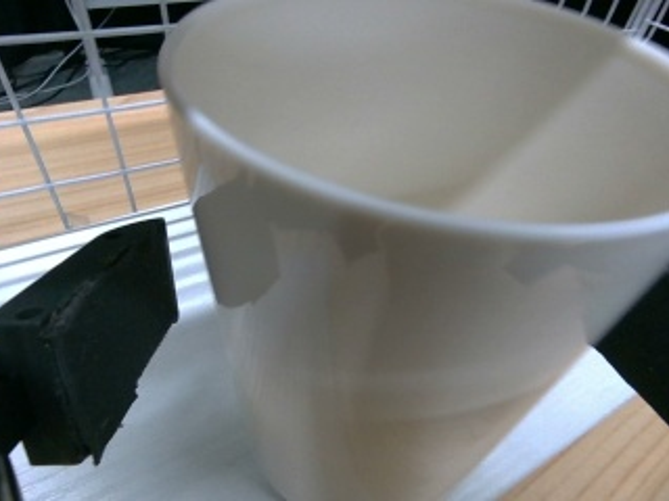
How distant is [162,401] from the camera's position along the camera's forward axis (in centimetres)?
12.4

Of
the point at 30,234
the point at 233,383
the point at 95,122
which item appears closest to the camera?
the point at 233,383

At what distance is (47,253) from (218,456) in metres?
0.100

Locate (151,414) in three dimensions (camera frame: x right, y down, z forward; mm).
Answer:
(-49, 44, 122)

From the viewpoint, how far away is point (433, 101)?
0.097 m

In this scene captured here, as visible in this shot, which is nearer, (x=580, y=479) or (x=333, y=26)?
(x=333, y=26)

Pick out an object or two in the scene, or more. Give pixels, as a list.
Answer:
- open white paper cup (404, 345)

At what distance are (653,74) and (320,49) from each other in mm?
56

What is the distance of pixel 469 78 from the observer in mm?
93

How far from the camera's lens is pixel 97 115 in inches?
10.24

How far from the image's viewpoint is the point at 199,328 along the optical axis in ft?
0.463

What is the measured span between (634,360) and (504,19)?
0.066 m

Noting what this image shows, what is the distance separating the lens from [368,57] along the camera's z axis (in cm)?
9.1

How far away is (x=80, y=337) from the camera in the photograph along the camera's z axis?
0.062 metres

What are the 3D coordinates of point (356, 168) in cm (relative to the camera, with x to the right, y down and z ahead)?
(0.5, -1.9, 10.4)

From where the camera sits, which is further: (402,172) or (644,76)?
(402,172)

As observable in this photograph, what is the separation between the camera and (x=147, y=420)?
0.120 meters

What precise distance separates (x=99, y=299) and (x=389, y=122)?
67mm
